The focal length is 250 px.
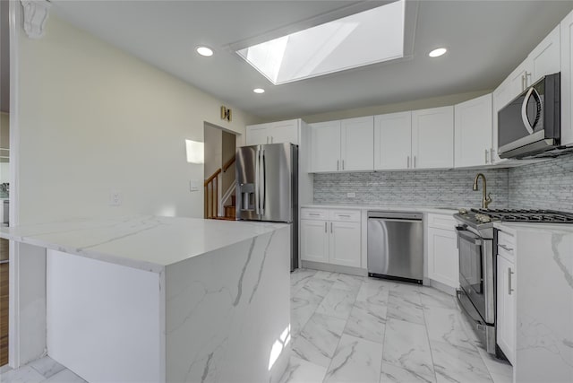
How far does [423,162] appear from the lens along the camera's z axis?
325 centimetres

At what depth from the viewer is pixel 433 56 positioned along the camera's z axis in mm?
2350

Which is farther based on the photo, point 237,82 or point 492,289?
point 237,82

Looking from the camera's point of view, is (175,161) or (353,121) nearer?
(175,161)

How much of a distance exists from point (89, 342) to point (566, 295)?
2534 mm

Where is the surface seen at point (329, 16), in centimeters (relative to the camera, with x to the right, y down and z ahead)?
(31, -127, 182)

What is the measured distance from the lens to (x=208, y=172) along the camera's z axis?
582 centimetres

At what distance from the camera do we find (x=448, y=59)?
242cm

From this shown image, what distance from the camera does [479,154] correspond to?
9.04 feet

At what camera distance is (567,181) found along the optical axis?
6.50 feet

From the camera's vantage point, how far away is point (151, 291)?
43.3 inches

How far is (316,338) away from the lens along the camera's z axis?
6.26ft

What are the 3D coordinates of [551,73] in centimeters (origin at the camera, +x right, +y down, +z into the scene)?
(170, -76, 160)

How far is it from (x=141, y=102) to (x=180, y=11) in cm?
98

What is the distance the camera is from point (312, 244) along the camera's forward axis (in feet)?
11.8

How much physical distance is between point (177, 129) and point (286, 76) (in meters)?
1.37

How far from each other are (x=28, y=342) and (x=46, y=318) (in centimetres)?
14

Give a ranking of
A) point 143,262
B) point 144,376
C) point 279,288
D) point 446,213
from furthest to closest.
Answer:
point 446,213
point 279,288
point 144,376
point 143,262

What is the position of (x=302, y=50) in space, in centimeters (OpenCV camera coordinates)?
(17, -154, 274)

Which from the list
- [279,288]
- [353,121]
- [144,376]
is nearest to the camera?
[144,376]

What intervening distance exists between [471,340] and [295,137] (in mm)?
2891

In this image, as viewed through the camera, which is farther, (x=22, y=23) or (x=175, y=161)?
(x=175, y=161)

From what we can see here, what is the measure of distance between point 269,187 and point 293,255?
1.02 metres
